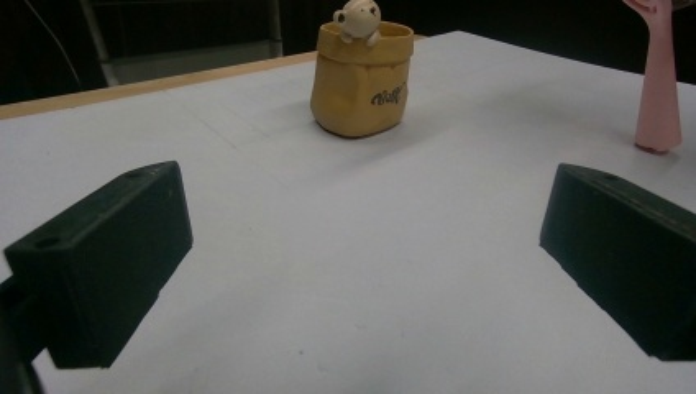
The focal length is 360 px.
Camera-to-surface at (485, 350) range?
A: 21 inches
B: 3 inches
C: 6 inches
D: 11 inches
C: 6 inches
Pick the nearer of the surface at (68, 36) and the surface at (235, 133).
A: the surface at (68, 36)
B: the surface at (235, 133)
B: the surface at (235, 133)
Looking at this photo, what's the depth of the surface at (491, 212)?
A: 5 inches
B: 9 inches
B: 9 inches
